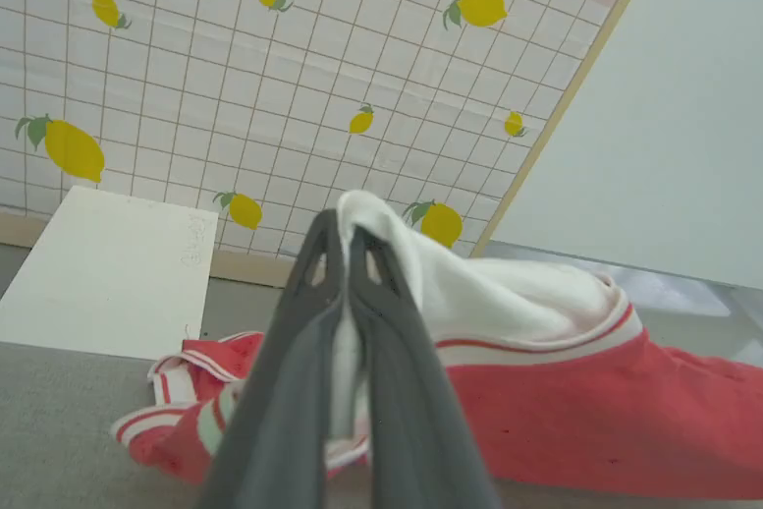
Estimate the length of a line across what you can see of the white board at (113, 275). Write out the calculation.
Actual span ≈ 22.5 cm
Opposite edges: (24, 261), (206, 290)
Span in the image = √((206 - 24)² + (290 - 261)²) = 184 px
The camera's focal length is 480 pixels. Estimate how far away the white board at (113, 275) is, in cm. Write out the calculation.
Depth = focal length × actual span / span in the image = 480 × 22.5 / 184 = 58.7 cm
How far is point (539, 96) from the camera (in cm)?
72.9
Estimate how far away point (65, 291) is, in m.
0.567
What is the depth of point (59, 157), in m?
0.696
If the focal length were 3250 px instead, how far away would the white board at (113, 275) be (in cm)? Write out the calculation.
Depth = focal length × actual span / span in the image = 3250 × 22.5 / 184 = 397.4 cm
